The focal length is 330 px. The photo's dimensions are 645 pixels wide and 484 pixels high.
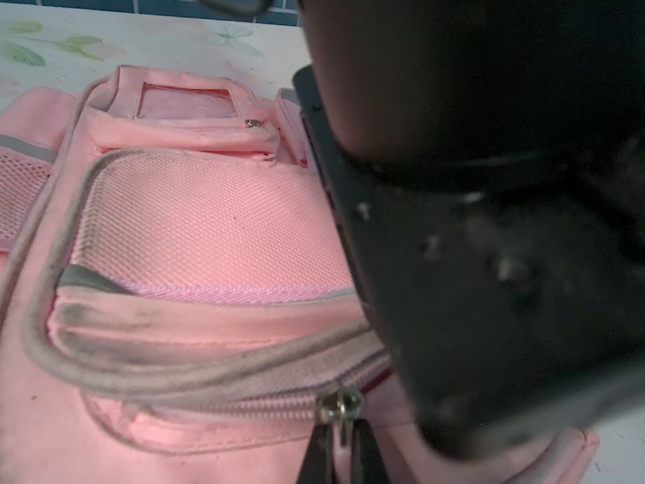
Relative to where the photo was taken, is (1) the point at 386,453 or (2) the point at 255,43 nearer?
(1) the point at 386,453

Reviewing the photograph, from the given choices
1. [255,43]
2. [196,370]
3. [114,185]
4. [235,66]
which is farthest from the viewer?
[255,43]

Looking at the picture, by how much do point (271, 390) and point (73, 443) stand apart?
0.06 metres

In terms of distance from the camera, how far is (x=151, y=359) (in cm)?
9.9

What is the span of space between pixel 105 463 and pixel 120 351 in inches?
1.11

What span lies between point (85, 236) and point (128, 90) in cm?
22.3

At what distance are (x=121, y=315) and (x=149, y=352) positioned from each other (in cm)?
1.5

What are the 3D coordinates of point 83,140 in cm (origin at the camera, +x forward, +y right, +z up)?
(20.0, -13.9, 5.5)

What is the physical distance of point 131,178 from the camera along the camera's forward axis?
0.15 metres

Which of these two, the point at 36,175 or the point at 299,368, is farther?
the point at 36,175

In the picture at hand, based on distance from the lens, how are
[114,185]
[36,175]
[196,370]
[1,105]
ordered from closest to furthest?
[196,370] < [114,185] < [36,175] < [1,105]

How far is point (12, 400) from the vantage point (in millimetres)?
101

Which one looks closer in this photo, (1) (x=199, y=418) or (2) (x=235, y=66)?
(1) (x=199, y=418)

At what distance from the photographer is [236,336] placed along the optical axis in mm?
109

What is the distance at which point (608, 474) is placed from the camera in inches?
9.20

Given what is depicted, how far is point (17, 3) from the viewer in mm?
436

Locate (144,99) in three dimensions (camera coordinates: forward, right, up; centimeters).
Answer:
(29.2, -15.2, 11.3)

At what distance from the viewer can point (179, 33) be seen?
509 mm

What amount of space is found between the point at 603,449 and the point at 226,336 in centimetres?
31.6

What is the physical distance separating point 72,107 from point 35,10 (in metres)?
0.29

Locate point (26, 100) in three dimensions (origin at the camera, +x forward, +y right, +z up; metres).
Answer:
(0.263, -0.223, 0.100)

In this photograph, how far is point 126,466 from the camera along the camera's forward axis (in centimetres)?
9.3

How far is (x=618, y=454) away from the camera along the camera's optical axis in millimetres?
248
